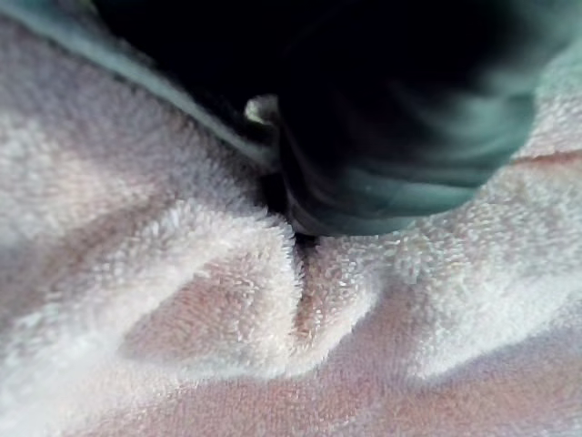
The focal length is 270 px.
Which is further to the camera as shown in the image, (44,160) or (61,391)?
(61,391)

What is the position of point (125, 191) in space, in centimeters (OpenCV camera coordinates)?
(-4.5, -0.9, 7.2)

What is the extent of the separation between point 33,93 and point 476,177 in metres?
0.105

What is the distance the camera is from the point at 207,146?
0.075m

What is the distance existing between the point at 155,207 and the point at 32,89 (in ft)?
0.117

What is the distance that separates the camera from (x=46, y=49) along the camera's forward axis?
0.061 meters

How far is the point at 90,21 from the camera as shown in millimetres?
63

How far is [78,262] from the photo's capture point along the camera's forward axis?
73 millimetres

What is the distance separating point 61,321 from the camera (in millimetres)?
75

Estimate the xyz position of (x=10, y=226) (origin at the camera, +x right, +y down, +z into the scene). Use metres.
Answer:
(-0.073, 0.000, 0.069)

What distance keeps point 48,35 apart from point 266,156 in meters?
0.055

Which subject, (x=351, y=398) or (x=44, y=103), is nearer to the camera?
(x=44, y=103)

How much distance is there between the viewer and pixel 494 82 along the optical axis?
0.152ft

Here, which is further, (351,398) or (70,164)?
(351,398)

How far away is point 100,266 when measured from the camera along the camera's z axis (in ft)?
0.241

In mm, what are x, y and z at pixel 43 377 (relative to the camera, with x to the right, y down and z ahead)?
(-75, 44, 80)

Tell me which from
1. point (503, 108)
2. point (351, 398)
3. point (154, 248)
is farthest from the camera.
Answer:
point (351, 398)

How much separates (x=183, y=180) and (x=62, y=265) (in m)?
0.039

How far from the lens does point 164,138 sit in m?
0.072

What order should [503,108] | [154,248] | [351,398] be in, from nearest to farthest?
1. [503,108]
2. [154,248]
3. [351,398]

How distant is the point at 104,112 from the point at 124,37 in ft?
0.066

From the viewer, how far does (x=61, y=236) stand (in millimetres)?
72

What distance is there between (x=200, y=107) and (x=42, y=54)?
0.035 meters
